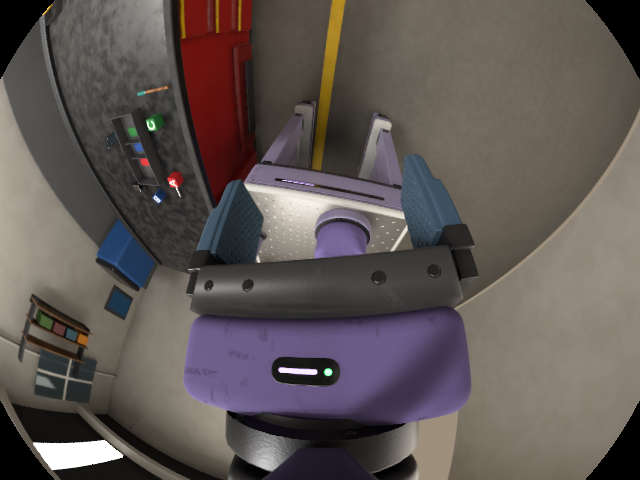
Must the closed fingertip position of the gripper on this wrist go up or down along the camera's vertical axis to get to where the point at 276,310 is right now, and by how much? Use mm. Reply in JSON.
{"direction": "down", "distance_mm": 53}

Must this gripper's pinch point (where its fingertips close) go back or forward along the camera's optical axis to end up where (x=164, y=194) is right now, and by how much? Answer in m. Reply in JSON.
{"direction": "forward", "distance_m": 0.674}

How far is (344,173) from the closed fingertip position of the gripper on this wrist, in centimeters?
161.4

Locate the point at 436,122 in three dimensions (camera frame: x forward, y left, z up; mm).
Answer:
(1152, -782, 789)

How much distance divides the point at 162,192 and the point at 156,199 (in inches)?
1.72

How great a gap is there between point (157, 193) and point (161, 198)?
3.1cm

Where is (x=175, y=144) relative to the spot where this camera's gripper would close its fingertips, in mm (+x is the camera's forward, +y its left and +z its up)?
(467, 517, 308)

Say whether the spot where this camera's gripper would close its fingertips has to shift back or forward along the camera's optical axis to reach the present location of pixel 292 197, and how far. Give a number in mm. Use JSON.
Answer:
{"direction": "forward", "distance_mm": 521}

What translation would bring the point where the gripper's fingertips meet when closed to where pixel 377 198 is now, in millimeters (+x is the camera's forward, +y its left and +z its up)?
(531, -179, 100)

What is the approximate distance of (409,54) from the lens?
33.12 inches

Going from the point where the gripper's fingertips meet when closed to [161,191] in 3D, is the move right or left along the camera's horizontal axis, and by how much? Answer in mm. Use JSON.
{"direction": "left", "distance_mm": 731}

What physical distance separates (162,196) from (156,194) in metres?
0.033

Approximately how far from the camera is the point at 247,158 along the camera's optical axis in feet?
4.383

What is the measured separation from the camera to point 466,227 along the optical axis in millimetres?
70

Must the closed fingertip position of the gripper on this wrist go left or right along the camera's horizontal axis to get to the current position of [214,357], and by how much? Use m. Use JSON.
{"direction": "left", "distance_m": 0.037}

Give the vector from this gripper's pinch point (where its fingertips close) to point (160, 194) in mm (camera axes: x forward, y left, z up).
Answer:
(654, 730, 176)

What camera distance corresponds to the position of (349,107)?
3.965 feet

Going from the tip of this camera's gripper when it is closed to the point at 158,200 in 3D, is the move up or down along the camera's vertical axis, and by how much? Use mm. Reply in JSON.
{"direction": "up", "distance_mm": 150}

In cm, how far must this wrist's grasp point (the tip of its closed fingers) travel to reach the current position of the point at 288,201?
55.4

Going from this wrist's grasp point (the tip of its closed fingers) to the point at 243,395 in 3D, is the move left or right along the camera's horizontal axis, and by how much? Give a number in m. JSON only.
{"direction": "left", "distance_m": 0.025}
